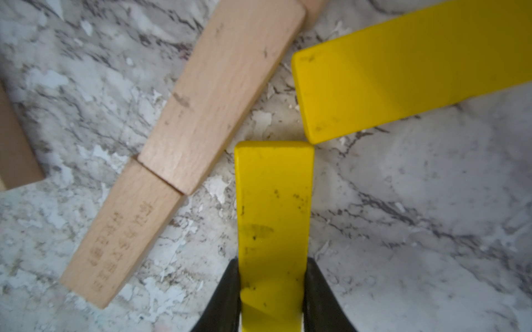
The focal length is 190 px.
distance from camera to the tan column located at (221,94)?
~6.7cm.
Should the arm shift up or down, in the image from its camera, to be aimed at the tan column located at (221,94)?
Up.
am i left of the tan column located at (221,94)
Nope.
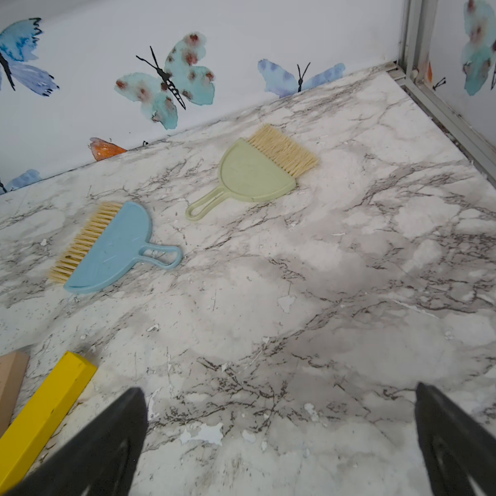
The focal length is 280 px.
distance from camera to the green plastic dustpan located at (257,176)?
~33.1cm.
am i left of the green plastic dustpan located at (257,176)
Nope.
